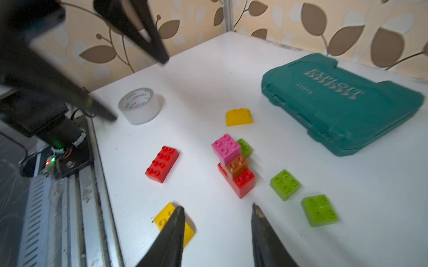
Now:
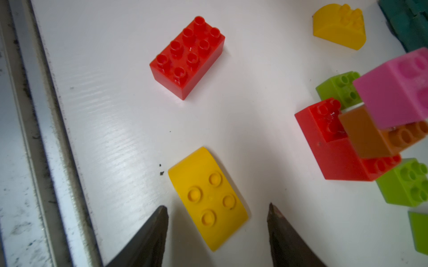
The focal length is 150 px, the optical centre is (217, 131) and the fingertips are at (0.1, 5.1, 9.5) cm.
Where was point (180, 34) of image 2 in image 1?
[156, 156]
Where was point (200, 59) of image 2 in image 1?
[165, 163]
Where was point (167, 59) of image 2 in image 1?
[151, 168]
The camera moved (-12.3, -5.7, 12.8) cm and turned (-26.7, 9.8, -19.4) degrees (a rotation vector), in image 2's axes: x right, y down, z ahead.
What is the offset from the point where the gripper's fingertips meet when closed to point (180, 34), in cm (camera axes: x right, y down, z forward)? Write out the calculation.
Match in image 1: (156, 156)
Lens distortion: small
Without the rotation = (156, 156) rotated by (26.7, -9.8, 19.4) degrees = (125, 53)
Shift in x = 125 - 180 = -55 px
Pixels from centre = 125 - 217 = -92 px
Depth = (focal length * move right - pixels from centre * move ahead) / shift = (150 * (-12.3) - (-92) * 12.8) / (-55) = (-1845 - (-1177.6)) / (-55) = -667.4 / (-55) = 12.1 cm
Right of the camera: about -3.0 cm
Down from the camera: about -7.4 cm
From the fingertips = (right, down, depth) - fingertips = (-3.0, -7.4, 12.1) - (0.1, 5.1, 9.5) = (-3.1, -12.5, 2.6) cm
Is that point where the fingertips would close? no
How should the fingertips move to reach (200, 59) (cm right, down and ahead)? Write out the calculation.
Match in image 1: (165, 163)
Lens distortion: small
Without the rotation = (165, 163) rotated by (26.7, -9.8, 19.4) degrees = (135, 66)
Shift in x = 135 - 200 = -65 px
Pixels from centre = 135 - 217 = -82 px
Depth = (focal length * move right - pixels from centre * move ahead) / shift = (150 * (-12.3) - (-82) * 12.8) / (-65) = (-1845 - (-1049.6)) / (-65) = -795.4 / (-65) = 12.2 cm
Right of the camera: about -1.3 cm
Down from the camera: about -5.4 cm
From the fingertips = (right, down, depth) - fingertips = (-1.3, -5.4, 12.2) - (0.1, 5.1, 9.5) = (-1.4, -10.5, 2.7) cm
Is that point where the fingertips would close? no
